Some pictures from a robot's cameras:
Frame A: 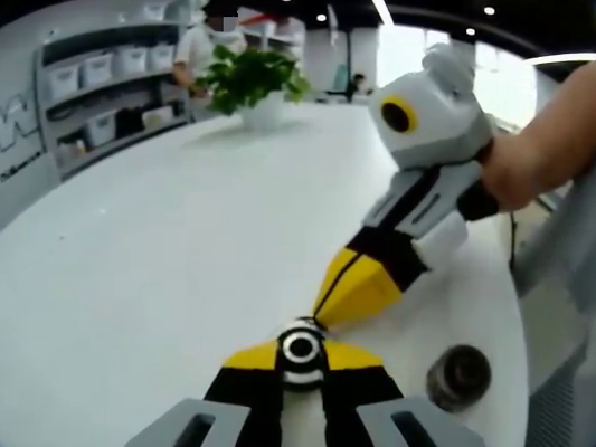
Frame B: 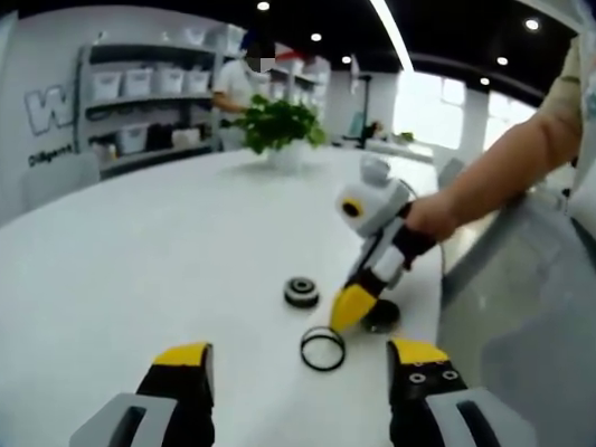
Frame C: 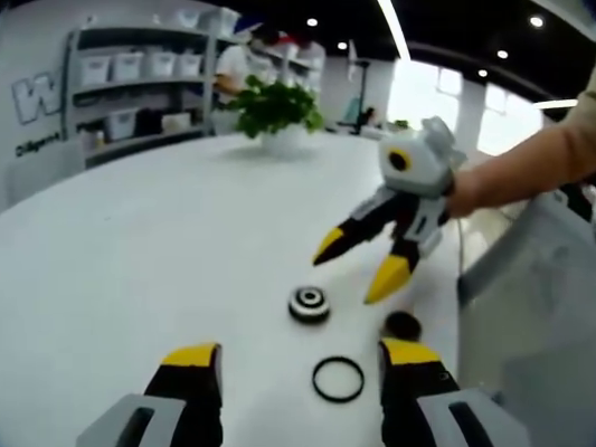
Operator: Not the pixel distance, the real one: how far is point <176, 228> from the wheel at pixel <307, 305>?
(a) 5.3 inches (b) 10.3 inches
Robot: (b)
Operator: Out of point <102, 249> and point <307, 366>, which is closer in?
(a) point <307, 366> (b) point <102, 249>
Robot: (a)
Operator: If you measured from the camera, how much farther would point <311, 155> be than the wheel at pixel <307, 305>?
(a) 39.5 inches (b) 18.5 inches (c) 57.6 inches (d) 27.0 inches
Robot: (d)
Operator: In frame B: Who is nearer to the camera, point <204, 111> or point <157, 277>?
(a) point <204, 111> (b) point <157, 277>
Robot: (b)
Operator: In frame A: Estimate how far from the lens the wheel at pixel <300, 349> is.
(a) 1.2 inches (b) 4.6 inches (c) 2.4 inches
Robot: (b)
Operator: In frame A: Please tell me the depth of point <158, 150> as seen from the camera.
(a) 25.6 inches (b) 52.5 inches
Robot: (a)
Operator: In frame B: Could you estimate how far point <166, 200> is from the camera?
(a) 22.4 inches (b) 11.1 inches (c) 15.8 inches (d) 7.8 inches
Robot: (a)
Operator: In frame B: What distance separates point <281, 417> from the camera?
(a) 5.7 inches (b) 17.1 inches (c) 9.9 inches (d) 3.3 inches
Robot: (a)
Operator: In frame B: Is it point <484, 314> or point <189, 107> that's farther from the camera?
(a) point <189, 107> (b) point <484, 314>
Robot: (a)
